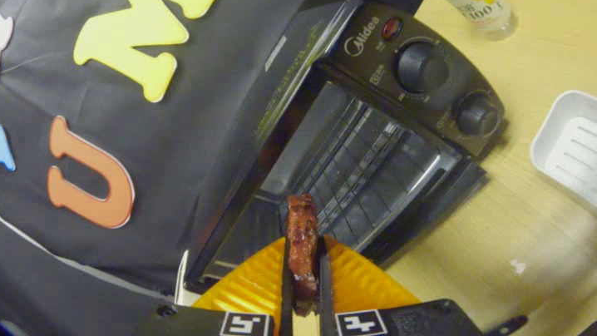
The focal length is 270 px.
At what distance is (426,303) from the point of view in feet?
0.229

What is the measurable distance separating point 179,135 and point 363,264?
54.7cm

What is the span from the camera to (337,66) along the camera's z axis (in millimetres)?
119

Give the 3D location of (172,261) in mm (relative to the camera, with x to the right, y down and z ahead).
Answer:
(-402, 356, 751)

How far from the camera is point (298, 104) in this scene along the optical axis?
0.130 m

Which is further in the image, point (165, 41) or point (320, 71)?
point (165, 41)

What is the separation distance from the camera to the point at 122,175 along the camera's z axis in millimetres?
584

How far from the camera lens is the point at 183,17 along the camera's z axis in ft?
1.395

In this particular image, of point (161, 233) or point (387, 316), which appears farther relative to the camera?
point (161, 233)

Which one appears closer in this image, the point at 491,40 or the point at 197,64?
the point at 491,40

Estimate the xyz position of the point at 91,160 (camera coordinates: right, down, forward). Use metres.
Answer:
(-0.544, 0.000, 0.550)

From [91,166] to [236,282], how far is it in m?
0.703

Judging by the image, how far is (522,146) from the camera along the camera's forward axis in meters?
0.189

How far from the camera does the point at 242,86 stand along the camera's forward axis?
512 millimetres

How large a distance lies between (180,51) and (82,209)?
620mm

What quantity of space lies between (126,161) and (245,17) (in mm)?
475

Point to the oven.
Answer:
(421, 71)

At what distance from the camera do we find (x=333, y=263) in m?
0.112
